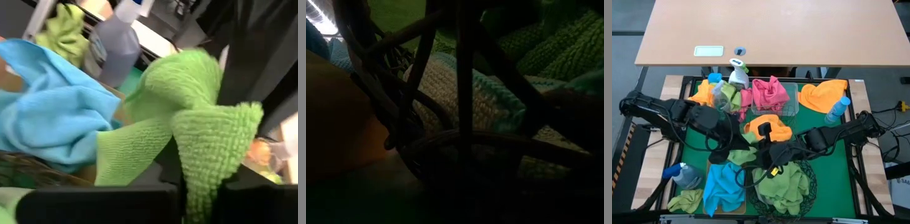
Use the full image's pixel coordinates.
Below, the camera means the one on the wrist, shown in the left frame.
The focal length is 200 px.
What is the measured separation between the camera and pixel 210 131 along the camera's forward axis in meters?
0.070

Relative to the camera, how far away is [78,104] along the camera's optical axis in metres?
0.343

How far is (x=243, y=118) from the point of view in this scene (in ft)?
0.222

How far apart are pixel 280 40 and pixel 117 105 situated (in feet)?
1.138

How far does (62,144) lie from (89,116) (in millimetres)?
60

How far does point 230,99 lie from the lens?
2.98 inches

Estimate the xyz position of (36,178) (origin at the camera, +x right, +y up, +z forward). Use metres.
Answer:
(-0.146, -0.087, 0.273)

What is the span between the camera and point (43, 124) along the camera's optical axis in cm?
29.9

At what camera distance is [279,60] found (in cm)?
7.0

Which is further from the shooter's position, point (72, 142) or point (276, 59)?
point (72, 142)

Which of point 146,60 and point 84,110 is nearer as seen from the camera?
point 84,110

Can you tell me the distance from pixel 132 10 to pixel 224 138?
348 mm

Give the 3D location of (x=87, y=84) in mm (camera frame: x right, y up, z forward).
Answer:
(-105, 48, 358)

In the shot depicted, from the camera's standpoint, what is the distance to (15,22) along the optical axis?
139.6cm

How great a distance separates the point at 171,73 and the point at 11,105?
1.156ft

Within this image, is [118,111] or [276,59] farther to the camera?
[118,111]

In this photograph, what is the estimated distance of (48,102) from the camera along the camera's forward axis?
0.301m
